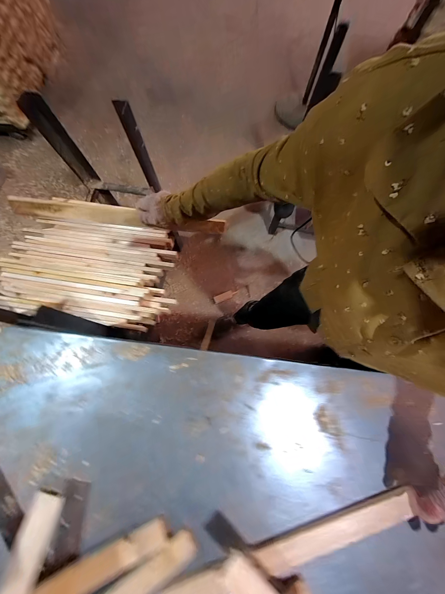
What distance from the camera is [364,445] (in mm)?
445

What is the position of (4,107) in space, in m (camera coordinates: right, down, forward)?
(-1.415, -1.233, 1.378)

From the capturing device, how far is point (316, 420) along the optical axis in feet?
1.500

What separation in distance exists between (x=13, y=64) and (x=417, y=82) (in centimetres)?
235.6

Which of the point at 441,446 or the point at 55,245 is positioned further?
the point at 55,245

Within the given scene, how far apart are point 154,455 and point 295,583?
33.0cm

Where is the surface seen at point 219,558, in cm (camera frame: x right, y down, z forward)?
(-0.5, 46.6, 37.8)

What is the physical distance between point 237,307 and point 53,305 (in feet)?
2.790

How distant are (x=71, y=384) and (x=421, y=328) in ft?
1.974

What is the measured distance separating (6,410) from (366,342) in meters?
0.680

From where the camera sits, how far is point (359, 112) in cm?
16.9

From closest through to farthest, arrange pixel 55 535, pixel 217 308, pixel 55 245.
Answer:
pixel 55 535 → pixel 55 245 → pixel 217 308

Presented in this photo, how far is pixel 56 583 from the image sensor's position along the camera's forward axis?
35.4 cm

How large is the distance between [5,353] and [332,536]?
760 millimetres

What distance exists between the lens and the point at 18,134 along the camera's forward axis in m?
1.585

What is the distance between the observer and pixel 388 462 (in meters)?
0.433

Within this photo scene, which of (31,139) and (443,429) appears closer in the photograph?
(443,429)

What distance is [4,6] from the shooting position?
1.347 metres

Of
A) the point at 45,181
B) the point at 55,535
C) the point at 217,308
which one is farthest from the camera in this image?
the point at 45,181

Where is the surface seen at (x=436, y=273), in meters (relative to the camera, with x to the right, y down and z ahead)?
(0.167, -0.018, 0.165)

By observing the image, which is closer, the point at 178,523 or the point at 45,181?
the point at 178,523

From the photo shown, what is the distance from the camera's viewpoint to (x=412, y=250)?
165 mm

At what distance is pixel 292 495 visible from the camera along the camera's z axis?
1.376ft
